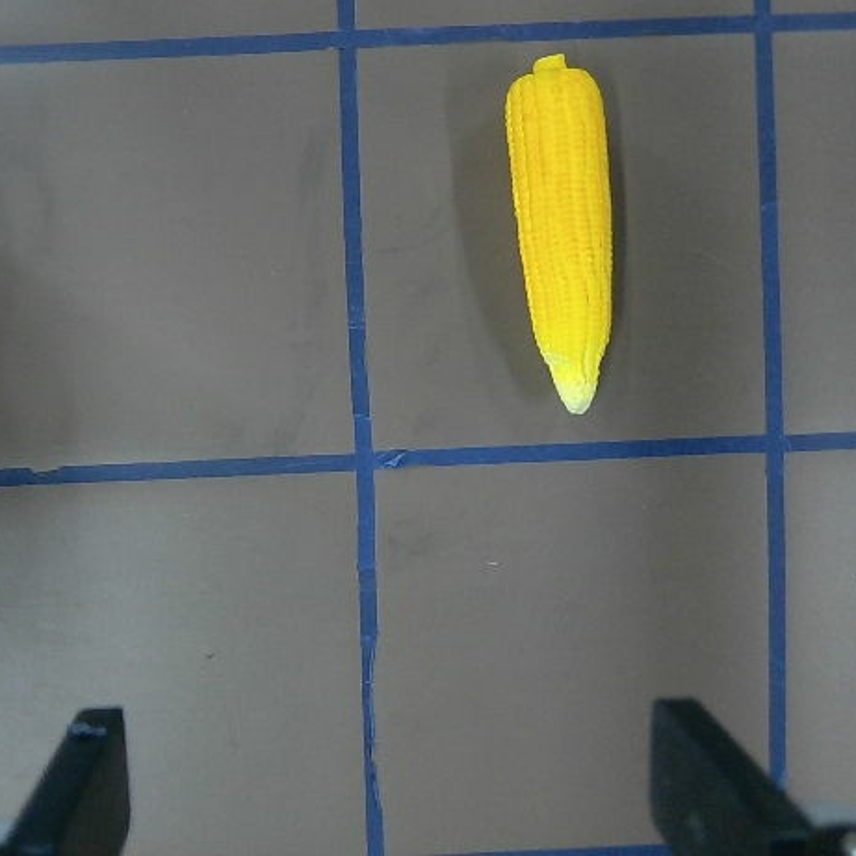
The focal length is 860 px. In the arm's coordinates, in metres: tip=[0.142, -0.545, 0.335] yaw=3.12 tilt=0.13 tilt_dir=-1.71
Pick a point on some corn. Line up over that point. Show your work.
Corn: pixel (552, 104)
Where the gripper would land: (337, 526)
Offset right in the picture ≈ 0.112 m
Offset up in the picture ≈ 0.219 m
Picture right, in the arm's axes = (cos(yaw), sin(yaw)) = (cos(3.12), sin(3.12)) = (-1.000, 0.022)
Picture up, in the arm's axes = (-sin(yaw), cos(yaw)) = (-0.022, -1.000)
Move = offset right × picture right + offset up × picture up = 0.112 × (-1.000, 0.022) + 0.219 × (-0.022, -1.000) = (-0.117, -0.217) m
New position = tip + move = (0.142, -0.545) + (-0.117, -0.217) = (0.025, -0.762) m
Length of the move = √((-0.117)² + (-0.217)²) = 0.247 m
Lined up before the move (within 0.02 m)? 0.247 ≥ 0.02, so no
